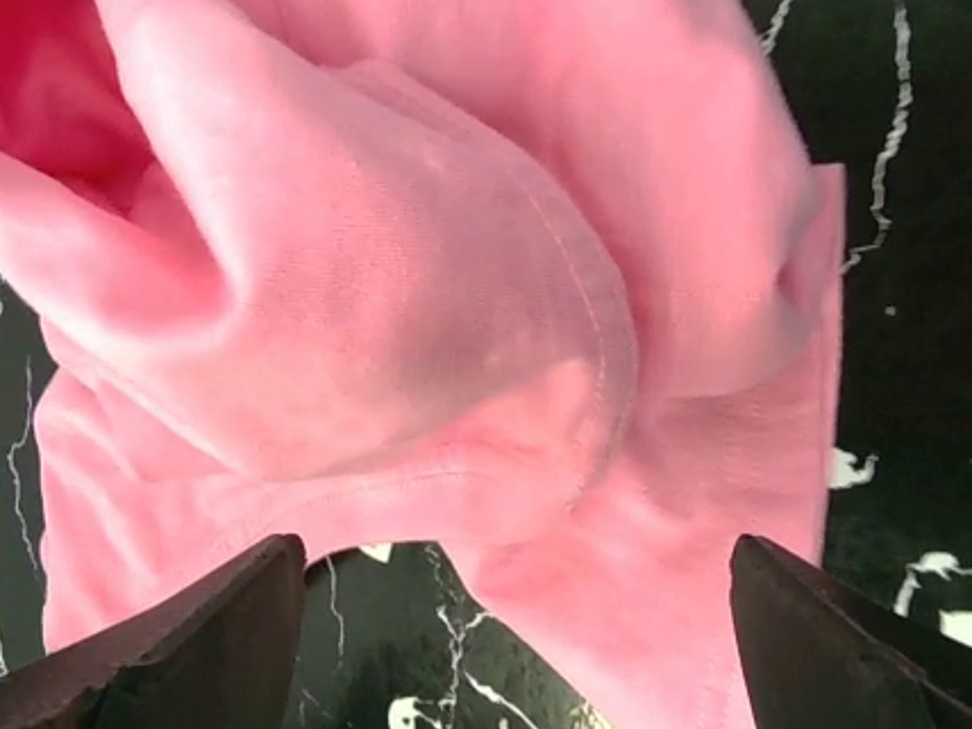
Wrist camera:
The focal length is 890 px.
(1) What's the approach-axis offset to the pink cloth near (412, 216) from the fingertips?
Solution: 4.7 cm.
(2) What is the lateral distance, with direction, from the gripper tips to the pink cloth?
Solution: Left 1.7 cm.
